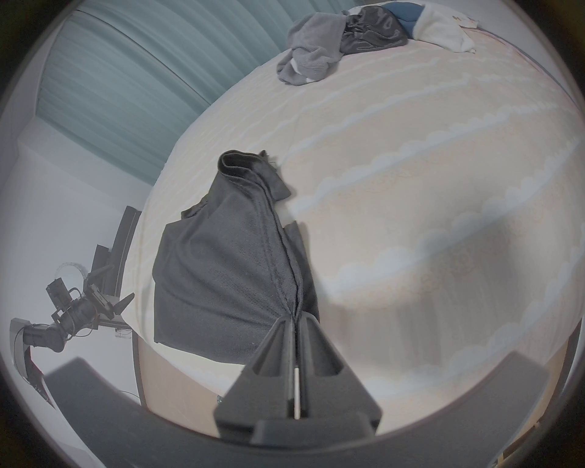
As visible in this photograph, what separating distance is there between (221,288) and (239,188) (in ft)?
0.352

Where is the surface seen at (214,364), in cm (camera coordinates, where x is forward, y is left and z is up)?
(12.6, 8.2, -13.6)

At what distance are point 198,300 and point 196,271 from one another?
0.033m

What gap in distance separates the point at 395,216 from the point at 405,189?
0.023 metres

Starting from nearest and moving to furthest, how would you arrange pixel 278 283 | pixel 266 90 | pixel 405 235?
pixel 405 235, pixel 278 283, pixel 266 90

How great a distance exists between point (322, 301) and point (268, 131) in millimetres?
247

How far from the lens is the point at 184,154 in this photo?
0.538m

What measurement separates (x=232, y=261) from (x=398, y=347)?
0.470ft

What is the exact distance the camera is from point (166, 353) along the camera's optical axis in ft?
0.609

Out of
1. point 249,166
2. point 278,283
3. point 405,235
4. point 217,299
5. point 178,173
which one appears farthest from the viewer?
point 178,173

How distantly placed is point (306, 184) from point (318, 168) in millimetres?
21

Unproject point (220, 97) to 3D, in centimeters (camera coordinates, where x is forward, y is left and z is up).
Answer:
(80.8, 48.8, 93.3)

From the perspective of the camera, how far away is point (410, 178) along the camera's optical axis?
0.098 m

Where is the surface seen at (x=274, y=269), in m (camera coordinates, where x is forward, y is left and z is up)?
(0.117, 0.013, -0.026)

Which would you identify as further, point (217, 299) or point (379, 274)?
point (217, 299)

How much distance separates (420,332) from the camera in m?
0.066

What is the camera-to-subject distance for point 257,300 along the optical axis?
0.117 meters

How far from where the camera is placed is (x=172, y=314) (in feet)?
0.547

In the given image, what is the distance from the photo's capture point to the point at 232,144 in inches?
10.95

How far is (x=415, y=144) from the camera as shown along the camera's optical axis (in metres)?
0.102

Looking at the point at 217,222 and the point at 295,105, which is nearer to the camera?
the point at 217,222

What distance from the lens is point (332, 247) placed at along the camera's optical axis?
11.3cm
